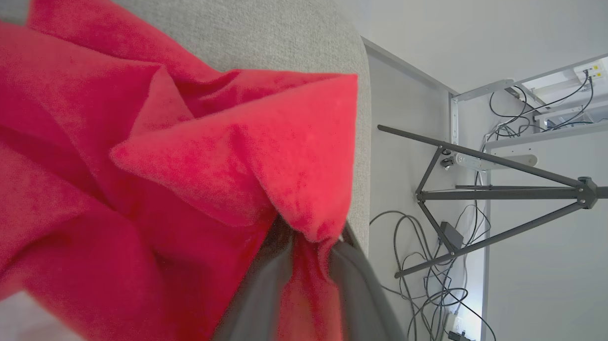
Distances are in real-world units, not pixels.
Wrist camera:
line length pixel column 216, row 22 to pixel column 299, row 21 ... 9.1cm.
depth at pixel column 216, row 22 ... 18.8cm.
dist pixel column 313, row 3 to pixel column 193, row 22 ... 14.6cm.
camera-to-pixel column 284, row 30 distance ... 22.8cm.
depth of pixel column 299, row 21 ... 24.3cm.
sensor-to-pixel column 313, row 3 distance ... 26.3cm.
